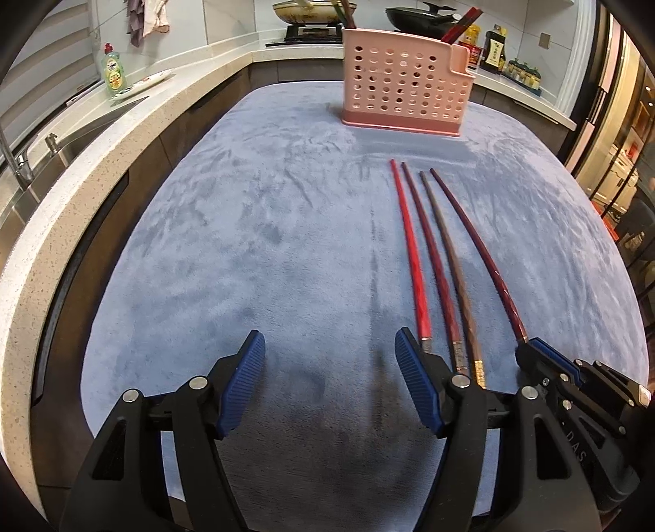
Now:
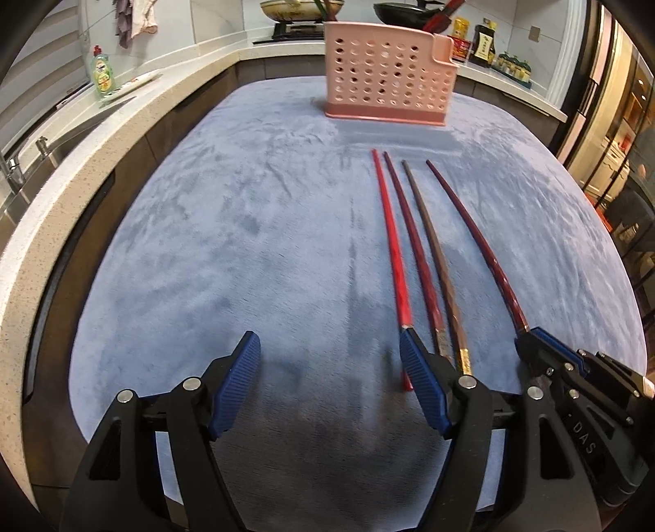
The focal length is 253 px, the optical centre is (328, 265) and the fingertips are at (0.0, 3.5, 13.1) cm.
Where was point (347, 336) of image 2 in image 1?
[369, 347]
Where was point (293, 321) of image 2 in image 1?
[317, 332]
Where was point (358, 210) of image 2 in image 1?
[378, 221]
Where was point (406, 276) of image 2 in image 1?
[426, 289]
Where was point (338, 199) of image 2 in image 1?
[359, 210]
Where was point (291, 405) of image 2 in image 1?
[315, 414]
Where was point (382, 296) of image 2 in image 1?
[402, 308]
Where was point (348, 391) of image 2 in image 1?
[370, 401]
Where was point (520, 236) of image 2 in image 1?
[531, 250]
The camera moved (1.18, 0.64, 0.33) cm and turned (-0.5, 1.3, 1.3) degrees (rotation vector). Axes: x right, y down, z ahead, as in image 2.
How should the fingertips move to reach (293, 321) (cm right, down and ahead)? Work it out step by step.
Same point in image 1: (317, 332)
Lens distortion: small
Without the rotation = (317, 332) rotated by (0.5, -1.3, -1.3) degrees = (313, 330)
Disparity in x = 313 - 293 = 20 px
Pixels from centre = 313 - 328 = -15 px
Depth = (focal length * move right - pixels from centre * move ahead) / disparity = (253 * 1.18 - (-15) * 0.33) / 20 = (298.54 - (-4.95)) / 20 = 303.49 / 20 = 15.2 cm
Right of the camera = (x - centre x) * depth / focal length = (293 - 328) * 15.2 / 253 = -2.1 cm
Down from the camera = (y - centre y) * depth / focal length = (321 - 265) * 15.2 / 253 = 3.4 cm
From the fingertips = (right, down, depth) - fingertips = (-2.1, 3.4, 15.2) - (0.0, 3.5, 13.1) = (-2.1, -0.1, 2.1) cm
Between the fingers? no
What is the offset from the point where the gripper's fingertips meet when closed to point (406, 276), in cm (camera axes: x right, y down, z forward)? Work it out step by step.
Same point in image 1: (426, 289)
Lens distortion: too large to triangulate
Depth ~ 17.1 cm
Right of the camera ~ 5.5 cm
Down from the camera ~ 0.7 cm
From the fingertips = (right, down, depth) - fingertips = (5.5, 0.7, 17.1) - (0.0, 3.5, 13.1) = (5.5, -2.8, 4.0) cm
Between the fingers? no
